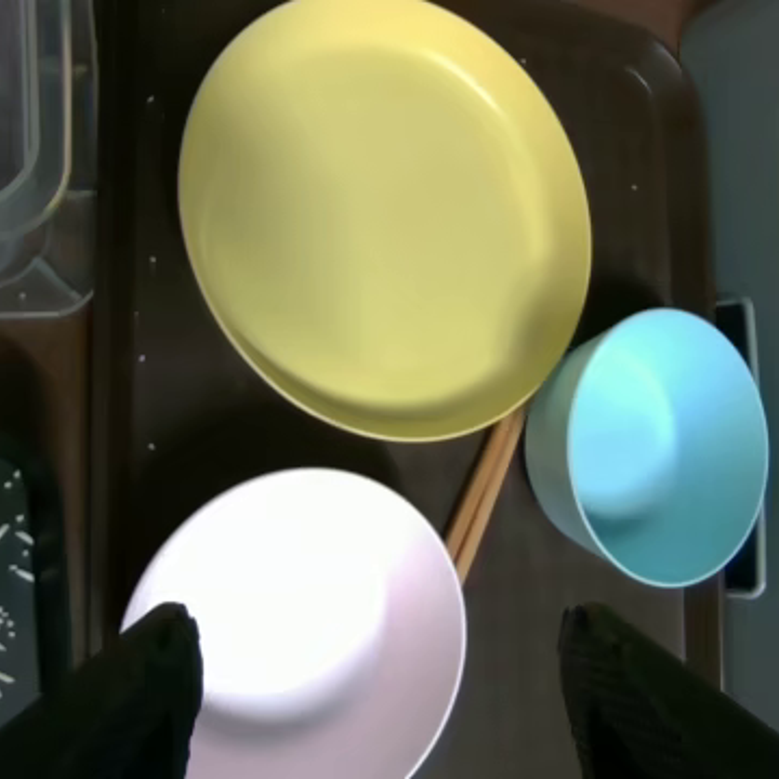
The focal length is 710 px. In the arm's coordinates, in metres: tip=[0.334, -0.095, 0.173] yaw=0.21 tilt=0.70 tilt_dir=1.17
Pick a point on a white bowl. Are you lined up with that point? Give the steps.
White bowl: at (306, 565)
Going straight down, the gripper lands at: (176, 534)
Error right in the picture ~ 0.056 m
Error up in the picture ~ -0.017 m
Picture right, in the arm's axes = (cos(yaw), sin(yaw)) = (cos(0.21), sin(0.21)) = (0.978, 0.208)
Picture up, in the arm's axes = (-sin(yaw), cos(yaw)) = (-0.208, 0.978)
Move = error right * picture right + error up * picture up = 0.056 * (0.978, 0.208) + (-0.017) * (-0.208, 0.978) = (0.058, -0.005) m
Target = tip + move = (0.334, -0.095) + (0.058, -0.005) = (0.392, -0.100) m
Distance to move = sqrt(0.058**2 + (-0.005)**2) = 0.058 m
Lined up (within 0.02 m)? 0.058 >= 0.02, so no
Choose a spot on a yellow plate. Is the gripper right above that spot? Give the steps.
Yellow plate: at (386, 228)
Going straight down, the gripper lands at: (176, 534)
Error right in the picture ~ 0.088 m
Error up in the picture ~ 0.122 m
Picture right, in the arm's axes = (cos(yaw), sin(yaw)) = (cos(0.21), sin(0.21)) = (0.978, 0.208)
Picture up, in the arm's axes = (-sin(yaw), cos(yaw)) = (-0.208, 0.978)
Move = error right * picture right + error up * picture up = 0.088 * (0.978, 0.208) + 0.122 * (-0.208, 0.978) = (0.061, 0.138) m
Target = tip + move = (0.334, -0.095) + (0.061, 0.138) = (0.395, 0.043) m
Distance to move = sqrt(0.061**2 + 0.138**2) = 0.151 m
Lined up (within 0.02 m)? 0.151 >= 0.02, so no
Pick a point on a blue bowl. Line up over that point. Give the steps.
Blue bowl: at (645, 440)
Going straight down, the gripper lands at: (176, 534)
Error right in the picture ~ 0.232 m
Error up in the picture ~ 0.035 m
Picture right, in the arm's axes = (cos(yaw), sin(yaw)) = (cos(0.21), sin(0.21)) = (0.978, 0.208)
Picture up, in the arm's axes = (-sin(yaw), cos(yaw)) = (-0.208, 0.978)
Move = error right * picture right + error up * picture up = 0.232 * (0.978, 0.208) + 0.035 * (-0.208, 0.978) = (0.220, 0.082) m
Target = tip + move = (0.334, -0.095) + (0.220, 0.082) = (0.554, -0.013) m
Distance to move = sqrt(0.220**2 + 0.082**2) = 0.235 m
Lined up before moving (within 0.02 m)? 0.235 >= 0.02, so no
